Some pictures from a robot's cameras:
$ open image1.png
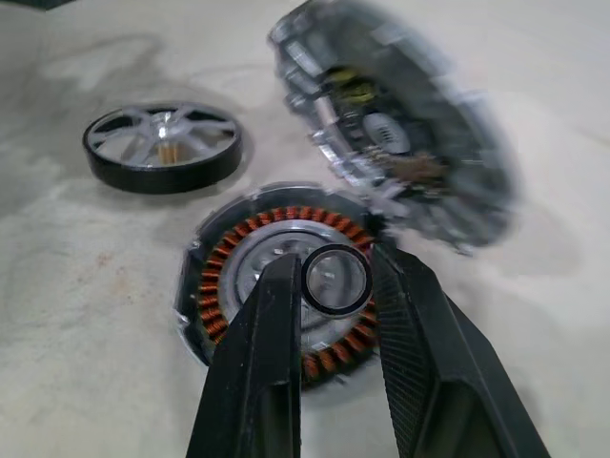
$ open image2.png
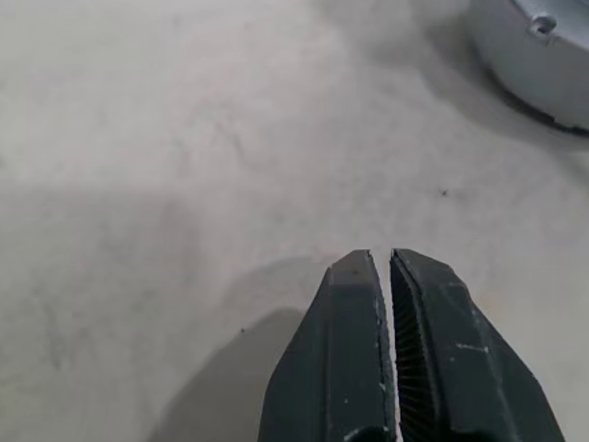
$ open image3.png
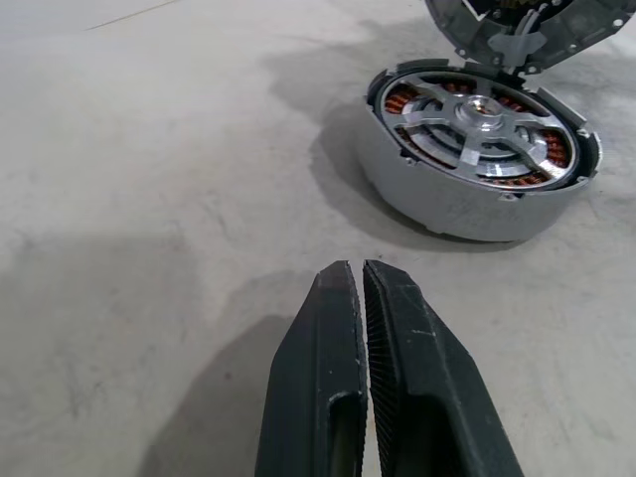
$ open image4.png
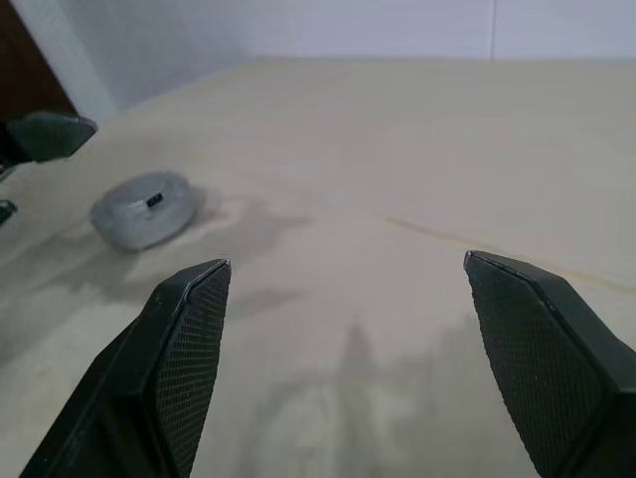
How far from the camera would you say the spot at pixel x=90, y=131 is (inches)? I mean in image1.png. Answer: The camera is 7.5 inches from the spot at pixel x=90, y=131.
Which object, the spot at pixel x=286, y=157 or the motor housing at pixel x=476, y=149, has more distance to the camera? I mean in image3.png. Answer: The spot at pixel x=286, y=157 is more distant.
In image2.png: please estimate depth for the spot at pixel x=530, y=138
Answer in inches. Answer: 6.1 inches, roughly.
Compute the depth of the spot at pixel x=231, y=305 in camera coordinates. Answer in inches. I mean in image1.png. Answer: I'd say 5.8 inches.
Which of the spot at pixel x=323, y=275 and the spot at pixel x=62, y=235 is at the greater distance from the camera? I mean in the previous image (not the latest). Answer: The spot at pixel x=62, y=235 is further away.
